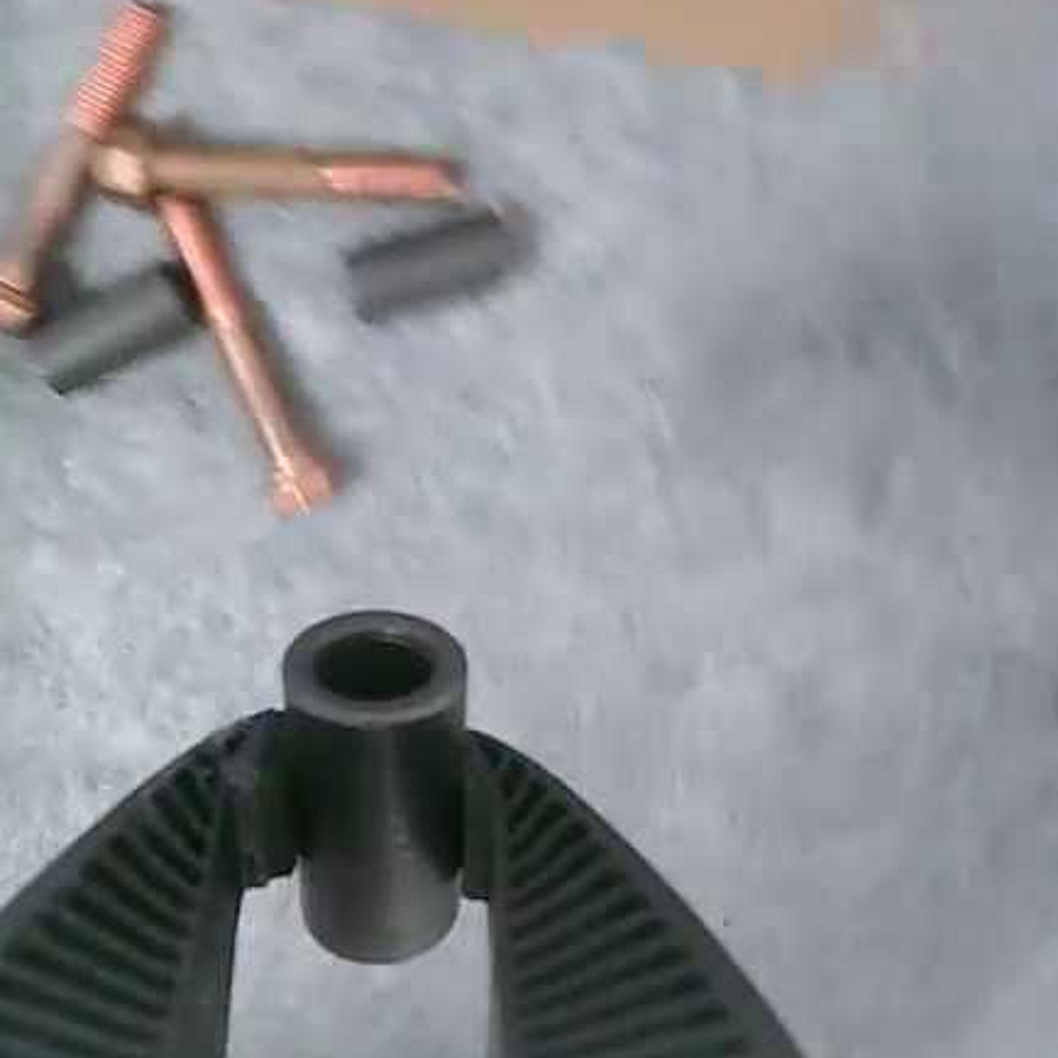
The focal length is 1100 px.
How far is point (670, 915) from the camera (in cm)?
9.7
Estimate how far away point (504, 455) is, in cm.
25.6
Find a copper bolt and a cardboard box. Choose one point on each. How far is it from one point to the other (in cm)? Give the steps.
Copper bolt: pixel (299, 477), depth: about 24.3 cm
Cardboard box: pixel (783, 35), depth: about 24.1 cm
Offset across the image: about 14.3 cm
Depth offset = 24.3 - 24.1 = 0.2 cm
Straight-line distance = sqrt(offset across the image^2 + depth offset^2) = sqrt(14.3^2 + 0.2^2) = 14.3 cm
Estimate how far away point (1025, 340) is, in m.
0.251
